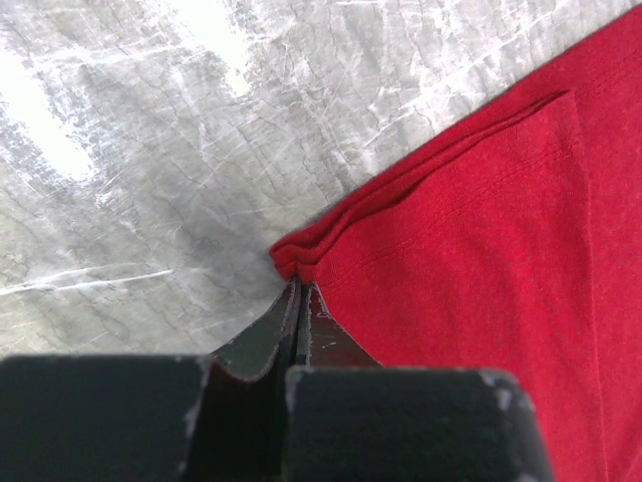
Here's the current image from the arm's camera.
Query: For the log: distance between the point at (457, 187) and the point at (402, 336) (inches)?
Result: 2.7 inches
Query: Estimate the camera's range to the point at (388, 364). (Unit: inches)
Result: 7.0 inches
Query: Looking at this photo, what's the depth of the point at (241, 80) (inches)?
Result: 4.9 inches
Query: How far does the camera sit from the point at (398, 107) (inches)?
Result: 5.6 inches
